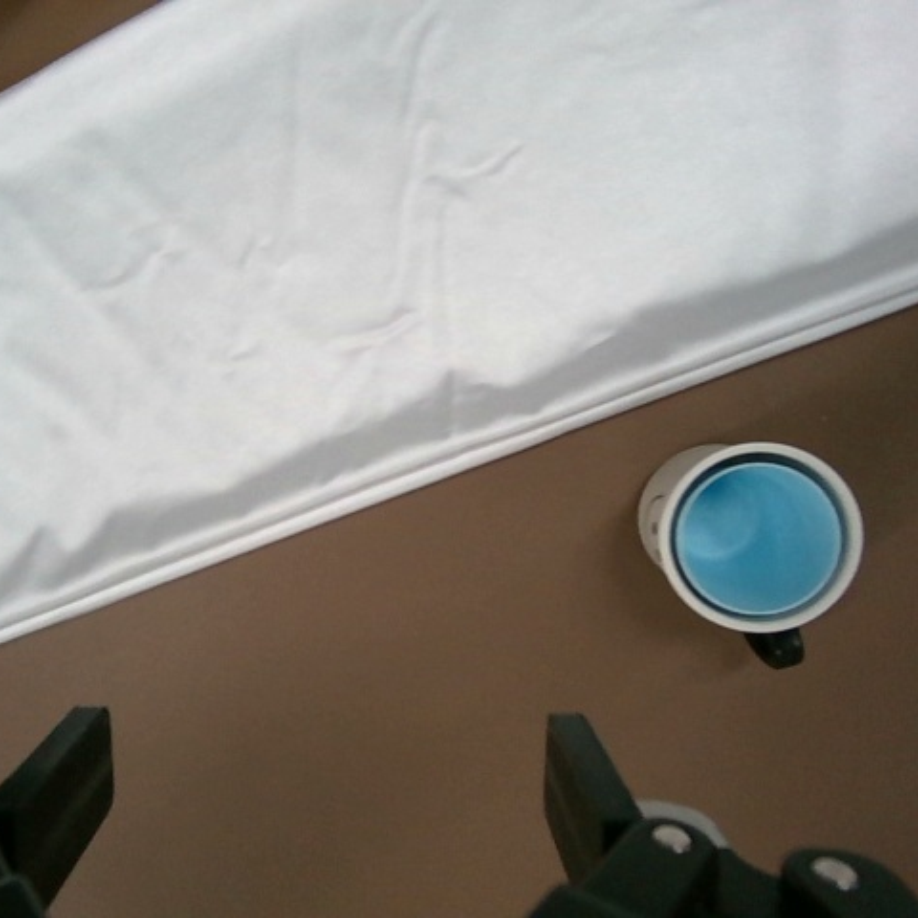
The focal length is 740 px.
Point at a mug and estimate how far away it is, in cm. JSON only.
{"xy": [750, 526], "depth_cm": 42.9}
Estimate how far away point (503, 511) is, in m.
0.465
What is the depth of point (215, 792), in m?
0.511
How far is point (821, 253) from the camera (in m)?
0.421
